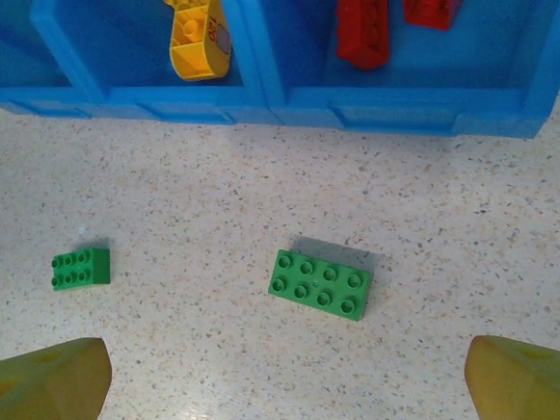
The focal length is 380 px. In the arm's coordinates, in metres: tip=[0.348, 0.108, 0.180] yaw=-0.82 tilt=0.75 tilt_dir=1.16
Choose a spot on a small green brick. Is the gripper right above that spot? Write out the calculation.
Small green brick: at (80, 269)
Where the gripper would land: (375, 320)
Error right in the image ~ -0.244 m
Error up in the image ~ 0.042 m
Image right, in the arm's axes = (cos(yaw), sin(yaw)) = (cos(-0.82), sin(-0.82)) = (0.682, -0.731)
Image up, in the arm's axes = (-sin(yaw), cos(yaw)) = (0.731, 0.682)
Move = error right * image right + error up * image up = -0.244 * (0.682, -0.731) + 0.042 * (0.731, 0.682) = (-0.136, 0.207) m
Goal = tip + move = (0.348, 0.108) + (-0.136, 0.207) = (0.212, 0.315) m
Distance to move = sqrt((-0.136)**2 + 0.207**2) = 0.248 m
Lined up (within 0.02 m)? 0.248 >= 0.02, so no
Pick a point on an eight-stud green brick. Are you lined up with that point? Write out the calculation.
Eight-stud green brick: at (319, 284)
Where the gripper would land: (375, 320)
Error right in the image ~ -0.031 m
Error up in the image ~ 0.024 m
Image right, in the arm's axes = (cos(yaw), sin(yaw)) = (cos(-0.82), sin(-0.82)) = (0.682, -0.731)
Image up, in the arm's axes = (-sin(yaw), cos(yaw)) = (0.731, 0.682)
Move = error right * image right + error up * image up = -0.031 * (0.682, -0.731) + 0.024 * (0.731, 0.682) = (-0.004, 0.039) m
Goal = tip + move = (0.348, 0.108) + (-0.004, 0.039) = (0.344, 0.147) m
Distance to move = sqrt((-0.004)**2 + 0.039**2) = 0.039 m
Lined up (within 0.02 m)? 0.039 >= 0.02, so no
